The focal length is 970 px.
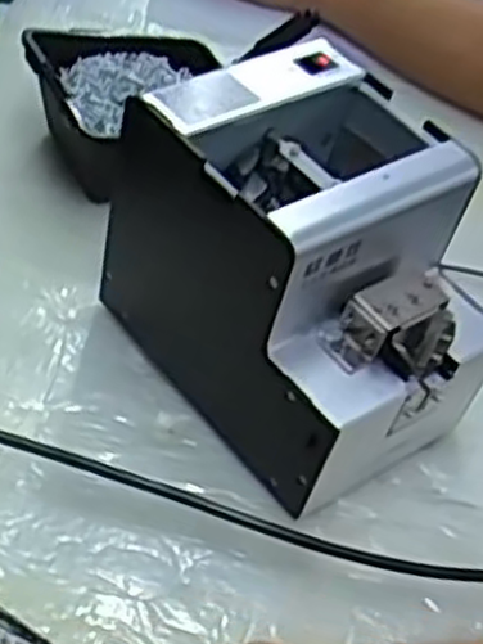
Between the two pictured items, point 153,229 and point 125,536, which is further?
point 153,229

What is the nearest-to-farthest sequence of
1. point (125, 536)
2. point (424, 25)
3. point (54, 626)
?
point (54, 626) < point (125, 536) < point (424, 25)

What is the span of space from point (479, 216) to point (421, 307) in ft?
0.714

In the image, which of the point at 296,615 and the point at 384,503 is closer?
the point at 296,615

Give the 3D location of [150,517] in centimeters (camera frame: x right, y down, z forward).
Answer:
(-4.6, 9.9, 47.9)

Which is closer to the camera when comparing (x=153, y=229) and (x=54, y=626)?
(x=54, y=626)

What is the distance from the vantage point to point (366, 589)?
1.571ft

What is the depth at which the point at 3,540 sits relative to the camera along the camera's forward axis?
17.71 inches

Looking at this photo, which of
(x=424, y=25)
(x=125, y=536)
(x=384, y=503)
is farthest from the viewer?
(x=424, y=25)

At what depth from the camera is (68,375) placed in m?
0.532

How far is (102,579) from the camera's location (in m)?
0.447

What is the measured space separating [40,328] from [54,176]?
144mm

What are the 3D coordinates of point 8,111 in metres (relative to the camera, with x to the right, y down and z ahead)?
(-0.162, -0.143, 0.684)

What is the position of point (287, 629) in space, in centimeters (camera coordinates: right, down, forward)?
(2.2, 14.5, 44.6)

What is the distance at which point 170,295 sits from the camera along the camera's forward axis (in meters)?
0.573

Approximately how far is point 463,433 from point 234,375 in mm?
136

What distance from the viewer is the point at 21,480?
1.568ft

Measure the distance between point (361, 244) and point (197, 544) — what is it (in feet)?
0.534

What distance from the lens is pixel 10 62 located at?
701 mm

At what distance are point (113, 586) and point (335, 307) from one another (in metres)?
0.172

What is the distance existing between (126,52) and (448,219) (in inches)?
11.04

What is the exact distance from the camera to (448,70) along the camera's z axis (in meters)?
0.856

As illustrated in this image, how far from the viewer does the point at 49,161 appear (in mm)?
672
